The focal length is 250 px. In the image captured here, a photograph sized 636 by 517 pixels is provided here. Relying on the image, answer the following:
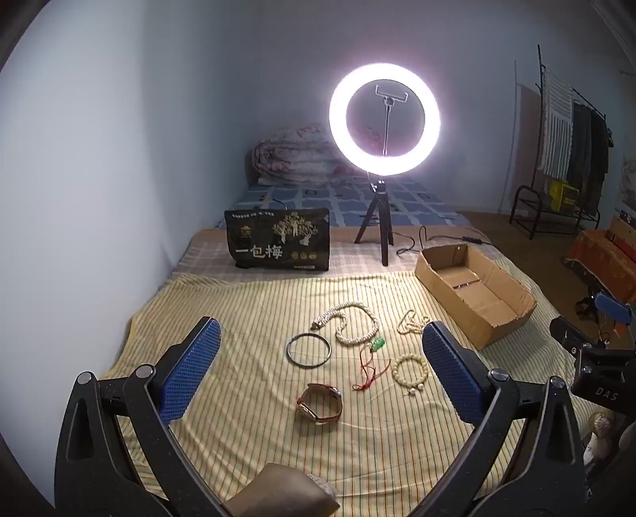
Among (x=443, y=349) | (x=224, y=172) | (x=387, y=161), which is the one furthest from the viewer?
(x=224, y=172)

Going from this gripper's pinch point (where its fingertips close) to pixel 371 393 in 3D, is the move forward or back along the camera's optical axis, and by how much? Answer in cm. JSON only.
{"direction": "forward", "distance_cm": 16.5}

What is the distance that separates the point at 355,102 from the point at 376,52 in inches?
55.44

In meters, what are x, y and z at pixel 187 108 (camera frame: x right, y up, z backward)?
(-0.388, 0.422, -0.562)

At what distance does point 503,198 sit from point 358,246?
2.12 meters

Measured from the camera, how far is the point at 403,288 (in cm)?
49.4

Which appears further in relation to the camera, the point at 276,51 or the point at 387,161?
the point at 276,51

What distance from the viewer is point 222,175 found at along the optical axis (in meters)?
0.91

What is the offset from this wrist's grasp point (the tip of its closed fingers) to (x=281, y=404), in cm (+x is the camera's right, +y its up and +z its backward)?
(-5.0, -17.4, -15.4)

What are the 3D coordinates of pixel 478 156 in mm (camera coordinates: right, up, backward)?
(1385, 813, -1675)

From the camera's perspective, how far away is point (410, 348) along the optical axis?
0.36 m

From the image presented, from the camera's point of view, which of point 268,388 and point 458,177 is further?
point 458,177

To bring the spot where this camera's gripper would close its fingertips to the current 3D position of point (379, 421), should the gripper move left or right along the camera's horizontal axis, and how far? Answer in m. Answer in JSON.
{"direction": "right", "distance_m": 0.080}

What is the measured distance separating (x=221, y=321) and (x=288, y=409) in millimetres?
208

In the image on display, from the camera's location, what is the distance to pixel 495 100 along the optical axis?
1387 mm

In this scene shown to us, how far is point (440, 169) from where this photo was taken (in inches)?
69.41

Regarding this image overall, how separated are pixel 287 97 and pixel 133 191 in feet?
4.71

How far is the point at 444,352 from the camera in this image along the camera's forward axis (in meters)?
0.08

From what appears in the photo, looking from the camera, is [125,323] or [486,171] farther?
[486,171]

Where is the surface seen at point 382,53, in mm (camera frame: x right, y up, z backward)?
(457, 1409, -1279)

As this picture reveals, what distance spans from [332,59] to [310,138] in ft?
2.49

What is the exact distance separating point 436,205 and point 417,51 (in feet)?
4.25

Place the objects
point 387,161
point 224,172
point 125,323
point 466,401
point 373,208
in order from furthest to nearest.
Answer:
point 224,172 → point 373,208 → point 387,161 → point 125,323 → point 466,401

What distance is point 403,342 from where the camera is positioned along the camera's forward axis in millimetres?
371

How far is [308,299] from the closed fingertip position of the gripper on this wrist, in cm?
34.7

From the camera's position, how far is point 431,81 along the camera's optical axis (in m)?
1.39

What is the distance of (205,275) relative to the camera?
1.763 ft
